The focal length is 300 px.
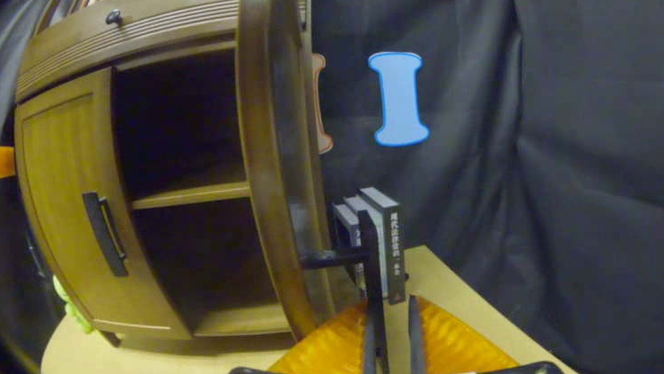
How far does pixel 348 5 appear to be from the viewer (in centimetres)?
66.0

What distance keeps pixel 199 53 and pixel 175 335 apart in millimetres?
492

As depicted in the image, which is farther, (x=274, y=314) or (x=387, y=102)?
(x=387, y=102)

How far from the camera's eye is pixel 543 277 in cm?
76.2

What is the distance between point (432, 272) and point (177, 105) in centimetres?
81.2

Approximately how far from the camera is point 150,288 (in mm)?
361

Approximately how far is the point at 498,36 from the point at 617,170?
598 mm

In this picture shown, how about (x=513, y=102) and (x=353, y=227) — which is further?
(x=513, y=102)

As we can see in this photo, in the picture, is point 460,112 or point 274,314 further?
point 460,112

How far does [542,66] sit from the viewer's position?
64.1 cm

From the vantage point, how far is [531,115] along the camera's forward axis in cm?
71.7

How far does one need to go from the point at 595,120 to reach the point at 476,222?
541 millimetres

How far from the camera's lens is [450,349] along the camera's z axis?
0.082 m

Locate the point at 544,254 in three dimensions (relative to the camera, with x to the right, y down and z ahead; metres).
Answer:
(0.694, 0.268, 0.751)

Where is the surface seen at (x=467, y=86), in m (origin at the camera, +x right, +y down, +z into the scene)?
(0.395, -0.343, 0.746)

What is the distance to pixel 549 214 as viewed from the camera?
0.691 m

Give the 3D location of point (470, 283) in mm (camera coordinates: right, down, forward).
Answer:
(515, 428, 960)

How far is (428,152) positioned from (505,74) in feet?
1.333

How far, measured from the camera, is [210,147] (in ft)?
2.243

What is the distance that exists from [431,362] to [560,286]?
0.940 metres

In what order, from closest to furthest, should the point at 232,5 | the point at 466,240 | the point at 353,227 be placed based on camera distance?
1. the point at 232,5
2. the point at 353,227
3. the point at 466,240

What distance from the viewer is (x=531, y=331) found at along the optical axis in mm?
779

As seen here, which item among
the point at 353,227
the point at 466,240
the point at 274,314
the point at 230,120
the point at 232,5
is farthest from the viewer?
the point at 466,240
